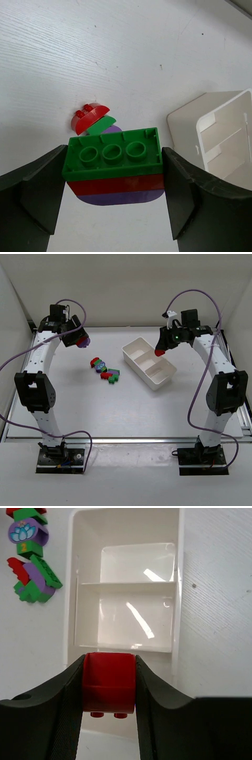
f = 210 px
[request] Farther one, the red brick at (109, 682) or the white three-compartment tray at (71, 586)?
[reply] white three-compartment tray
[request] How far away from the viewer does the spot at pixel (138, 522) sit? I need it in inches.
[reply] 10.9
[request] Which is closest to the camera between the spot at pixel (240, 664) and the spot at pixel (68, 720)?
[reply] spot at pixel (68, 720)
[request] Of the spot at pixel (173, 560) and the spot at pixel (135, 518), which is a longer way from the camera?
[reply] spot at pixel (173, 560)
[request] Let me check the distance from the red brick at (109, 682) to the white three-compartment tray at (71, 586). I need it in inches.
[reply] 7.2
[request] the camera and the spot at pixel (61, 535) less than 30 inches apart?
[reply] Yes
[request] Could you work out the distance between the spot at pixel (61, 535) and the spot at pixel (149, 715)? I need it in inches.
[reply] 15.0
